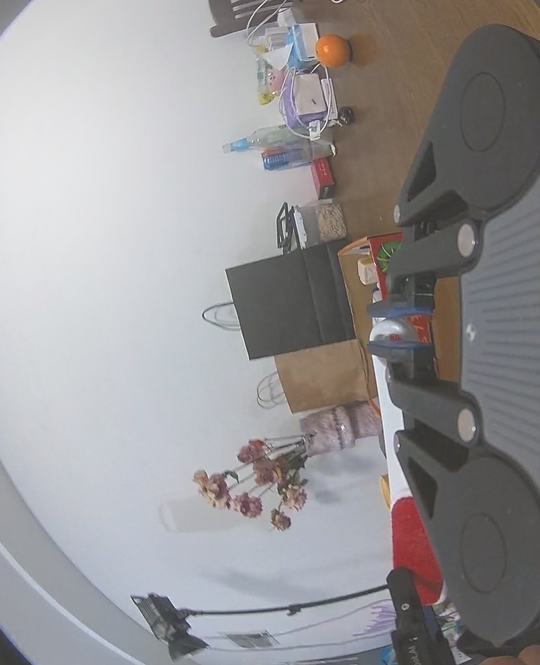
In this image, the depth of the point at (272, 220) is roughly 85.1cm.
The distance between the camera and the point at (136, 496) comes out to 108.2cm.
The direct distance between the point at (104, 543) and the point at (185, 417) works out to 101.0cm.
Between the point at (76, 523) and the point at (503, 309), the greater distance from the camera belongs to the point at (76, 523).
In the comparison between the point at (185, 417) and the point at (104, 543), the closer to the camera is the point at (185, 417).
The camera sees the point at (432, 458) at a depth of 6.5cm.
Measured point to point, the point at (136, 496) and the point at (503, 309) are 137.2cm apart.
